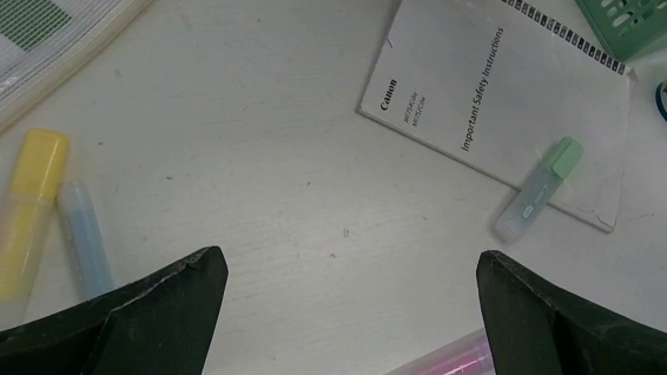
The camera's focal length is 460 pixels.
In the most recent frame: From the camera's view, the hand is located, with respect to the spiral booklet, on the left.
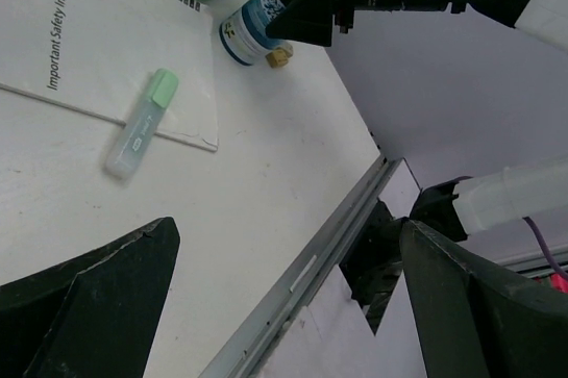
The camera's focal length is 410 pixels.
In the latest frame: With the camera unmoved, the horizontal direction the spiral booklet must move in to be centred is right.
